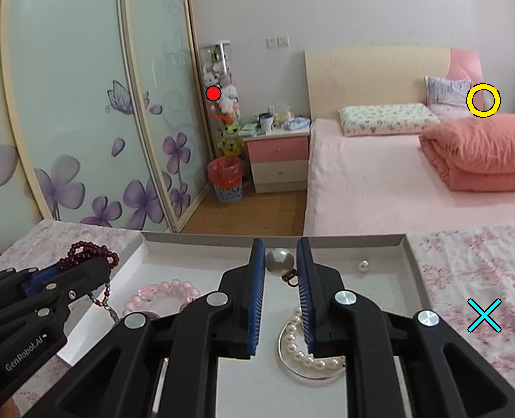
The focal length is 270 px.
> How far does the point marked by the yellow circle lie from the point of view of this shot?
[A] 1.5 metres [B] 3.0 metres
[A]
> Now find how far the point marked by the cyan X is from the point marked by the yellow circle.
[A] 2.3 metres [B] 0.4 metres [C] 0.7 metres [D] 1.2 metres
[A]
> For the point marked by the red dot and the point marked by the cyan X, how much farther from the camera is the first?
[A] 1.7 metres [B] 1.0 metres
[A]
